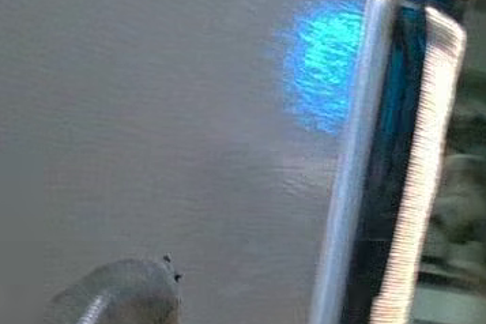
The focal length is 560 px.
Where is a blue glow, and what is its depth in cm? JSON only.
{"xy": [324, 36], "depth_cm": 24.3}
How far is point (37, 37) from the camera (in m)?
0.228
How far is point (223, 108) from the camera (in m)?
0.241
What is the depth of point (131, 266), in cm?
8.6
